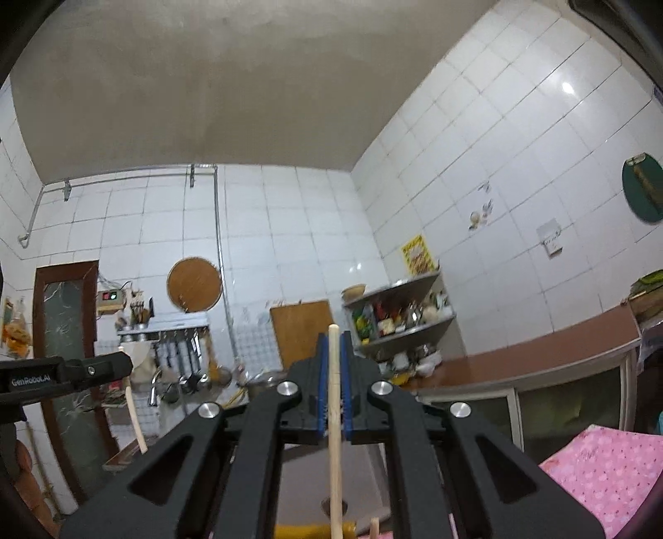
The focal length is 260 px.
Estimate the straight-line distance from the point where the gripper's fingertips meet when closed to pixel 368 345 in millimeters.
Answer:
1647

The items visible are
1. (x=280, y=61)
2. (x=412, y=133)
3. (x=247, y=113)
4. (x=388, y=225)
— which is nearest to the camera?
(x=280, y=61)

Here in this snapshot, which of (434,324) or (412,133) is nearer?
(434,324)

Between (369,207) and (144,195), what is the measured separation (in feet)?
6.381

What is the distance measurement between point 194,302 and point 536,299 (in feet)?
6.537

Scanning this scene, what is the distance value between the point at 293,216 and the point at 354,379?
6.542 feet

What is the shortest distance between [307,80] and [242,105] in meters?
0.479

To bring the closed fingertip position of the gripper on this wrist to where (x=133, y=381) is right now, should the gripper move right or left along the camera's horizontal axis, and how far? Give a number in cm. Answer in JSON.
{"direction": "left", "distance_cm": 105.4}

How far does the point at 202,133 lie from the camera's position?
150.7cm

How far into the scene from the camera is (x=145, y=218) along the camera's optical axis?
1.425 metres

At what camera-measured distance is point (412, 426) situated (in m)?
0.061

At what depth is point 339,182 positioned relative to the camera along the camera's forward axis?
2.393m

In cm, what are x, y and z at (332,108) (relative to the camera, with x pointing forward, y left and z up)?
(168.0, -0.1, 126.1)

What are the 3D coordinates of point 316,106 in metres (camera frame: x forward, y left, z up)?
(1.619, 0.120, 1.243)

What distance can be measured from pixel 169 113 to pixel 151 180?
0.571m

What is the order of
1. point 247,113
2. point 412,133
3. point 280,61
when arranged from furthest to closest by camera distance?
point 412,133, point 247,113, point 280,61

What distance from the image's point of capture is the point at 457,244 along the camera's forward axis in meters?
1.540

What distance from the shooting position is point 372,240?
89.41 inches

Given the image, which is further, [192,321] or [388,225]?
[388,225]

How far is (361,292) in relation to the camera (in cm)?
178.9

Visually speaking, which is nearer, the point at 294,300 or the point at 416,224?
the point at 294,300

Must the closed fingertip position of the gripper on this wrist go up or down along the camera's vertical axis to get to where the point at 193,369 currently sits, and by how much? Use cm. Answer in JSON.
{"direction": "down", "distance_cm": 50.1}

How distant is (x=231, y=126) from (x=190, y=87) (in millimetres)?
476

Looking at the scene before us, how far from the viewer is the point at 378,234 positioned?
2.234 m

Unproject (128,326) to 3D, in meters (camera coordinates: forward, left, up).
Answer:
(1.078, 1.155, -0.305)

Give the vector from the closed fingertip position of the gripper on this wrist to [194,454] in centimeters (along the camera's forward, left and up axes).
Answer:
(-8.1, 3.8, -1.3)

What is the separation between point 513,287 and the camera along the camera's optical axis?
1209mm
